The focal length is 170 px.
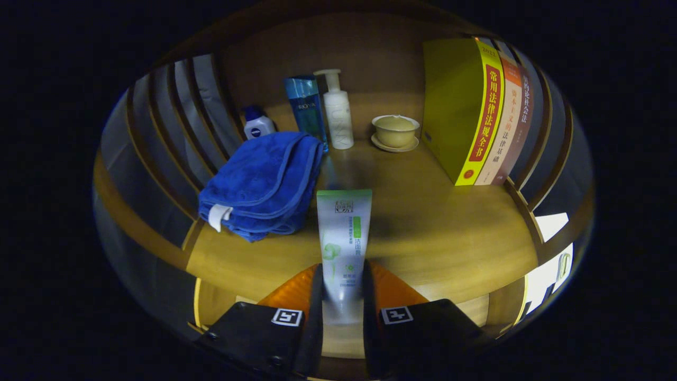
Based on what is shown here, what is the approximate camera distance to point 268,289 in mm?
158
